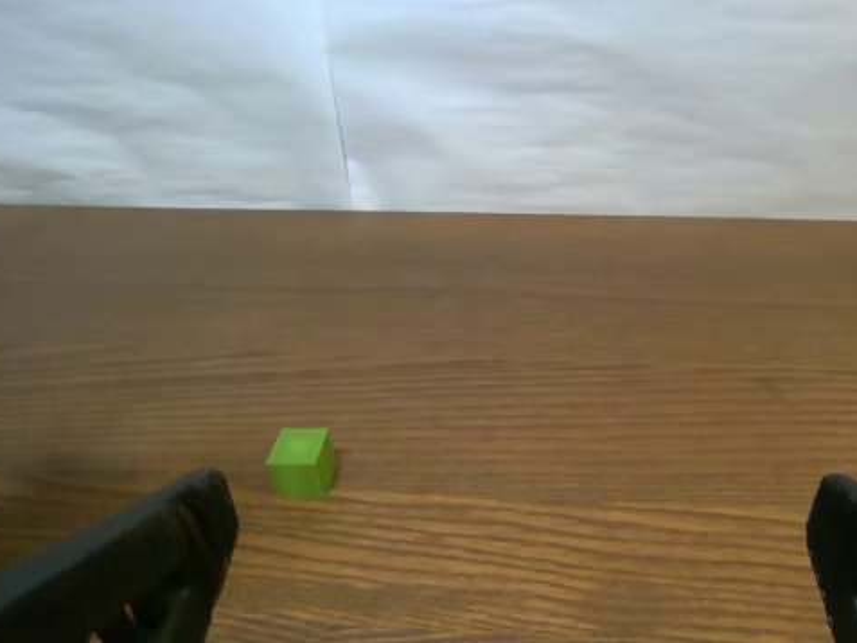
The z-distance from the camera to the green cube is 12.1 inches.
The width of the green cube is 1.4 inches.
